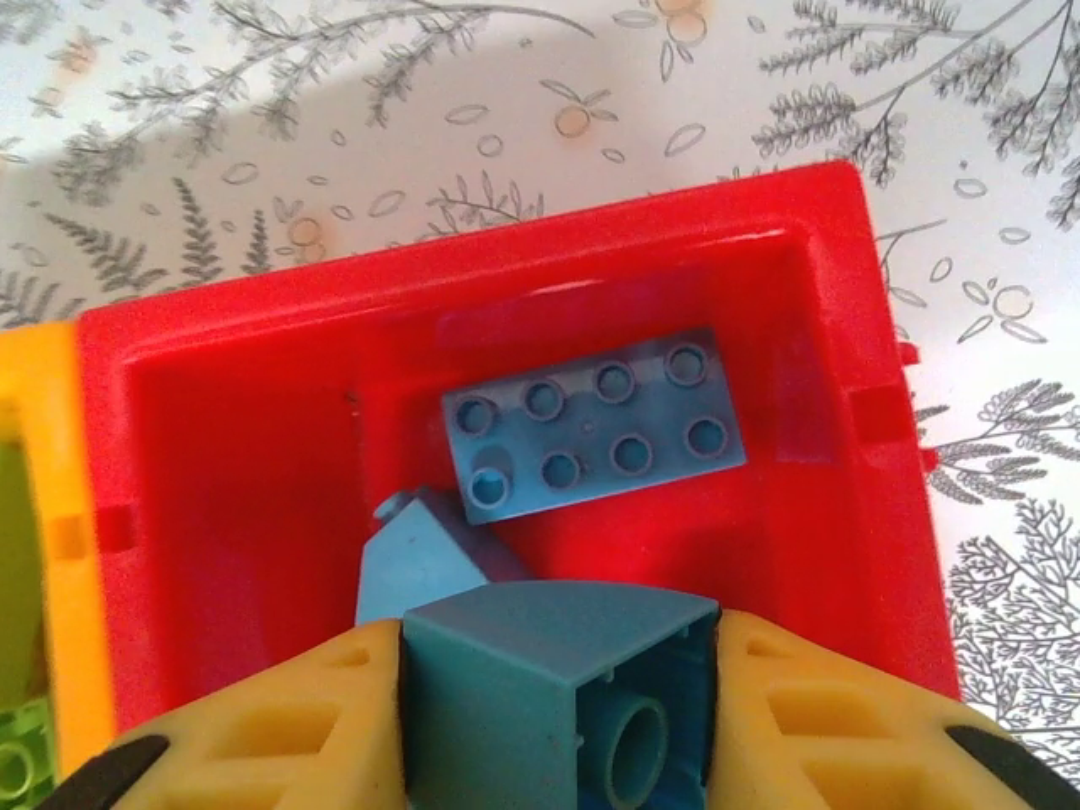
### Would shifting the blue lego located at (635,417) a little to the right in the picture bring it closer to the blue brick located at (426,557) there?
No

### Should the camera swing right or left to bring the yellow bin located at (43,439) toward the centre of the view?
Left

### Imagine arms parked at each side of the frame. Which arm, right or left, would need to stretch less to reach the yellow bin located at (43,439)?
Left

